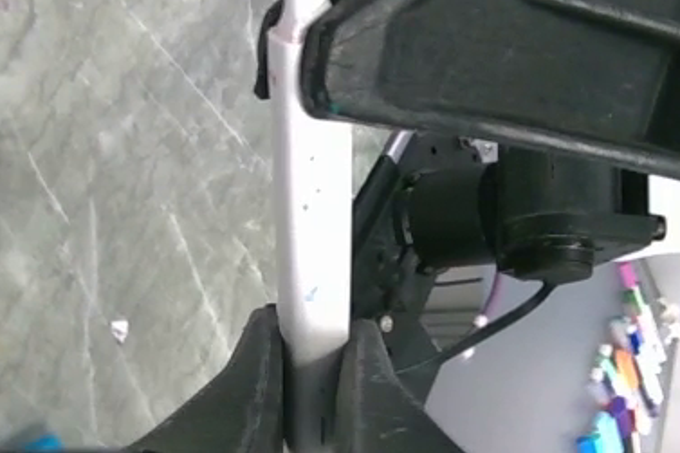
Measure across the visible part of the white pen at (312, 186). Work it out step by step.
Real span ≈ 1.2 cm
Endpoints: (274, 188), (350, 185)
Span in the image = √((350 - 274)² + (188 - 185)²) = 76 px
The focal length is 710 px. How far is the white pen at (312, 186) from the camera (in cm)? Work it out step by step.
Depth = focal length × real span / span in the image = 710 × 1.2 / 76 = 11.2 cm
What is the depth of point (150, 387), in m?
0.306
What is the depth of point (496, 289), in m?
0.539
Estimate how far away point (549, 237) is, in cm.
35.8
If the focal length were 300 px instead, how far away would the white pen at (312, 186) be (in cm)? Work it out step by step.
Depth = focal length × real span / span in the image = 300 × 1.2 / 76 = 4.7 cm
